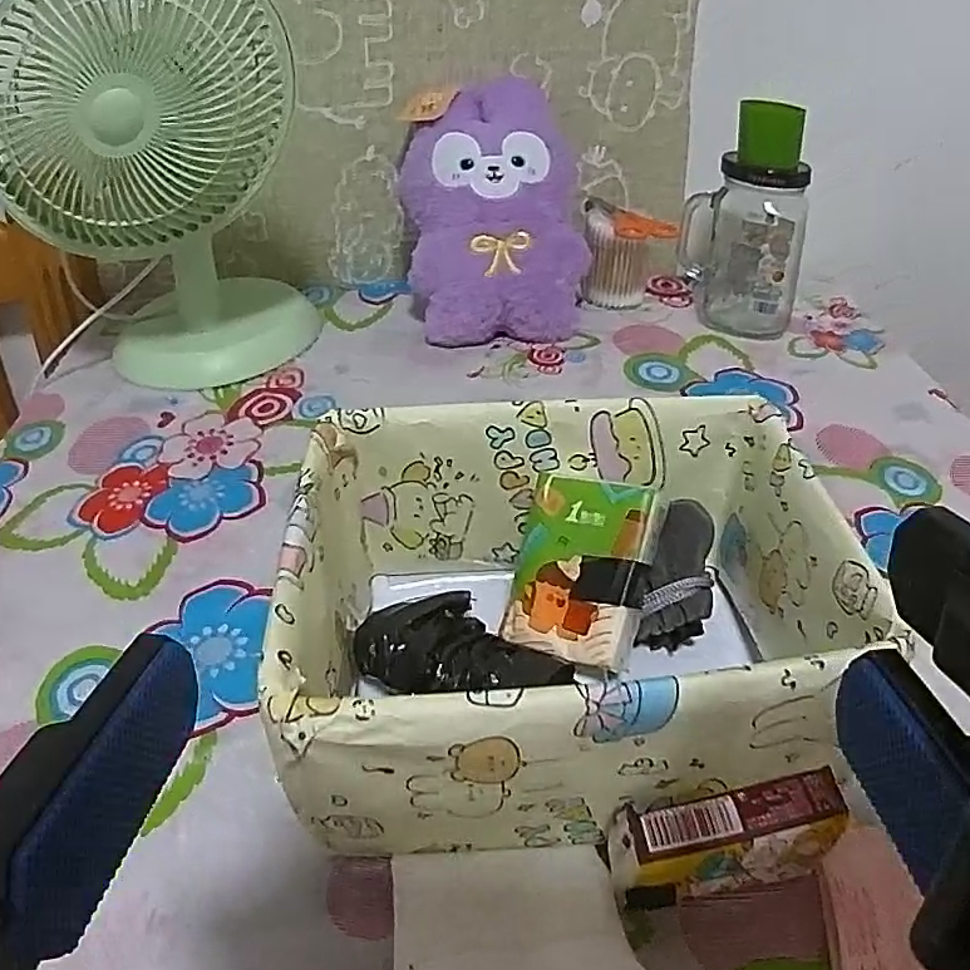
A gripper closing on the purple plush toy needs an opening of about 12 cm.
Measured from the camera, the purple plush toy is 56 cm away.
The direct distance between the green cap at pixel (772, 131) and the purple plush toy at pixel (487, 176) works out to 22 cm.
